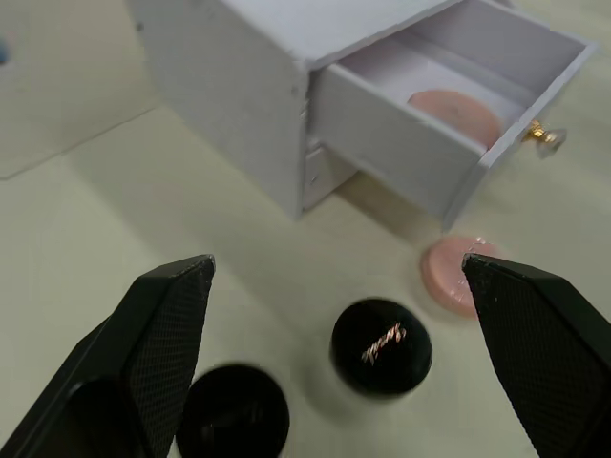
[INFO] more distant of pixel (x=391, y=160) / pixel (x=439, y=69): pixel (x=439, y=69)
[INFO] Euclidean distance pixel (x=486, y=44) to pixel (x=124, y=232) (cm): 28
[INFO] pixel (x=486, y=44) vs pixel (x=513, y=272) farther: pixel (x=486, y=44)
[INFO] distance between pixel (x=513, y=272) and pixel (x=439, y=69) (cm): 22
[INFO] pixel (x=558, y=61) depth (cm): 23
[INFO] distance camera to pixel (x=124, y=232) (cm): 25
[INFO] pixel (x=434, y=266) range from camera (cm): 24
